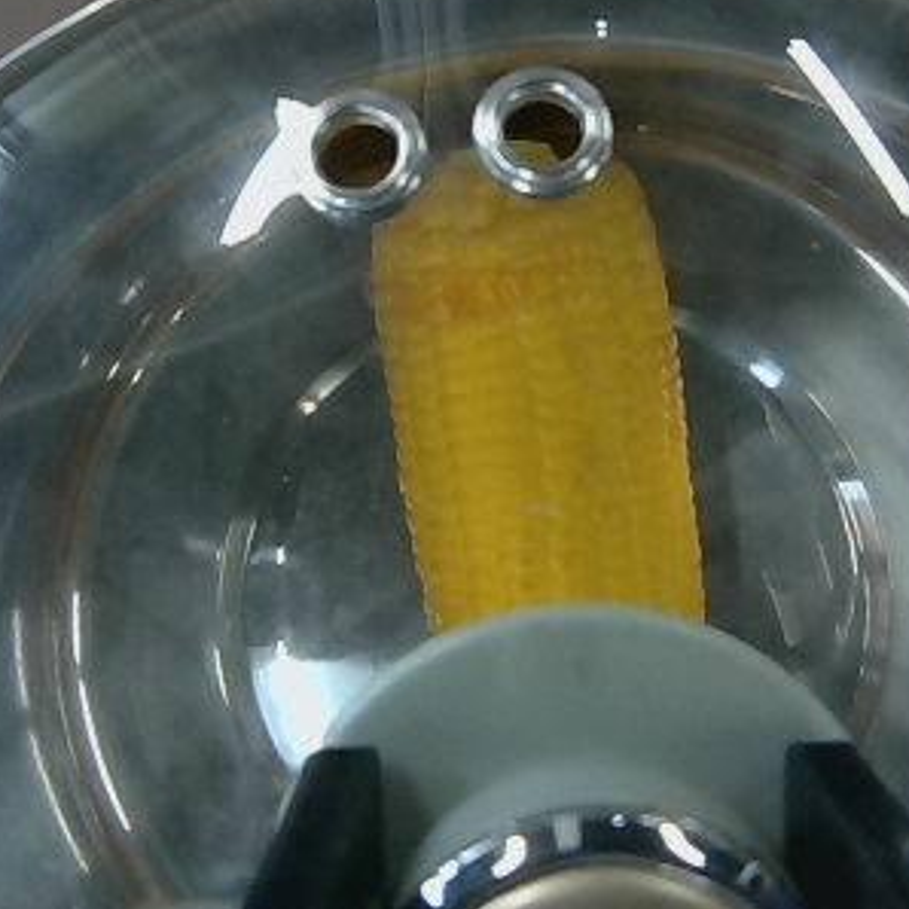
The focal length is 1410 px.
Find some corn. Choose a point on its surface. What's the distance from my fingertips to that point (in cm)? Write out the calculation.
Where the fingertips would meet: at (580, 816), depth ≈ 16.0 cm
Corn: at (523, 309), depth ≈ 22.6 cm
Forward = object depth - fingertip depth = 22.6 - 16.0 = 6.6 cm
Right of the fingertips ≈ -0.5 cm
Down from the fingertips ≈ -5.6 cm
Total distance = √(forward² + right² + down²) = √(6.6² + (-0.5)² + (-5.6)²) = 8.7 cm
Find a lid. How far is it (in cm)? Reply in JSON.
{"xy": [28, 568], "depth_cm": 23.8}
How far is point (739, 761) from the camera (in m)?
0.153
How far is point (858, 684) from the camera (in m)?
0.281
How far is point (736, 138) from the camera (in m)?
0.232
